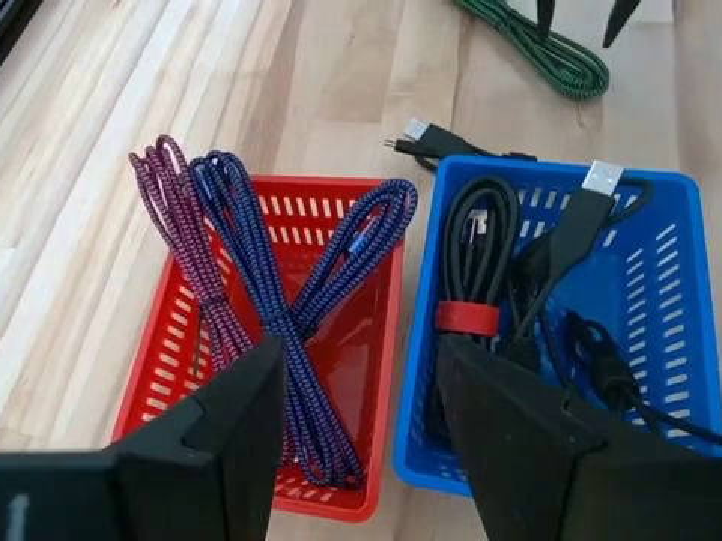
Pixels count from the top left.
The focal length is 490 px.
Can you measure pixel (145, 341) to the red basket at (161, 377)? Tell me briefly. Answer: As the crow flies, pixel (145, 341) to the red basket at (161, 377) is 2 centimetres.
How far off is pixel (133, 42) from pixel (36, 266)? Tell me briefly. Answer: The straight-line distance between pixel (36, 266) and pixel (133, 42) is 21 centimetres.
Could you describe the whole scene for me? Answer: Two plastic baskets, one red and one blue, sit side by side on a light wooden surface. The red one holds bundled patterned cords in pinkish and blue colours, while the blue one holds black cables, one of them wrapped with a red strap. A green bundled cord lies on the wood near the top, and dark gripper fingers reach in from the bottom.
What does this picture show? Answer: It shows a red basket and a blue basket of bundled cords and cables on a wooden surface, with dark gripper fingers in the foreground.
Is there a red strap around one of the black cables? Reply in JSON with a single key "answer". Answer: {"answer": "yes"}
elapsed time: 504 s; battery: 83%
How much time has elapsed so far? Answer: The elapsed time is 504 s.
